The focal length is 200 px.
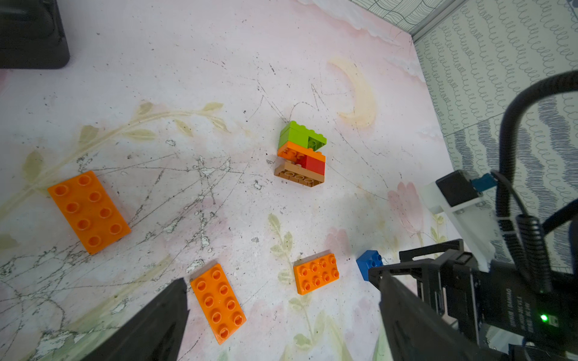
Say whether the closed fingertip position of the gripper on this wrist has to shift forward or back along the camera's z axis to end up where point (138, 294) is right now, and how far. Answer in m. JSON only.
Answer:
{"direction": "forward", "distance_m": 0.091}

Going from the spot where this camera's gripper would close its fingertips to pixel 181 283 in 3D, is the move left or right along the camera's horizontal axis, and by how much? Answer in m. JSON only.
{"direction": "left", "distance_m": 0.046}

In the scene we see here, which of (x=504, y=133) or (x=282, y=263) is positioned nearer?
(x=504, y=133)

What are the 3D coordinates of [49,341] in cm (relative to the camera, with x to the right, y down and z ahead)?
(-18.1, 12.0, 15.5)

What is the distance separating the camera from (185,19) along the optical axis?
0.916ft

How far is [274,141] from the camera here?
0.299 metres

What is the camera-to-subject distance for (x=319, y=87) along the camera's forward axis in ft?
1.234

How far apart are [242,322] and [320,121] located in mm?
294

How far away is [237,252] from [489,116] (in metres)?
0.720

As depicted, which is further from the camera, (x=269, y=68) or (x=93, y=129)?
(x=269, y=68)

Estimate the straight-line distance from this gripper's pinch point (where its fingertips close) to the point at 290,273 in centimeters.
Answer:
17.8

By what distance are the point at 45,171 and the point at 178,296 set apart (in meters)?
0.196

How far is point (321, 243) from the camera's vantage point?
293 mm

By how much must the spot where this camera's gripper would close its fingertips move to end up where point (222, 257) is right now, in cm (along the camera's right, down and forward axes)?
(-7.0, 3.6, 13.2)

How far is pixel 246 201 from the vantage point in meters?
0.256

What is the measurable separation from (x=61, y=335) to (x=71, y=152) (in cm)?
14.4

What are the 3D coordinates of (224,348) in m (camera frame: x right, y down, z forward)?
(-0.062, 0.166, 0.207)

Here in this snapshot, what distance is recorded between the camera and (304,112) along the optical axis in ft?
1.121

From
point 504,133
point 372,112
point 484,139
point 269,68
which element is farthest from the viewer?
point 484,139

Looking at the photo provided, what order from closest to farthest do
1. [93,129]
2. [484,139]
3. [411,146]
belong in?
[93,129]
[411,146]
[484,139]

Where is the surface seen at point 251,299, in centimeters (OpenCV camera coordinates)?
(-3.8, 13.2, 23.1)

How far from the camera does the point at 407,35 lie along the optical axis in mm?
632

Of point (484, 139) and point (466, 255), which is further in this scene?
point (484, 139)

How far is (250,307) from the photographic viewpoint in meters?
0.228

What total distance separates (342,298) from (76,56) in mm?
413

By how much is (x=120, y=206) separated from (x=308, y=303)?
237 mm

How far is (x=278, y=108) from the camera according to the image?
31.7 cm
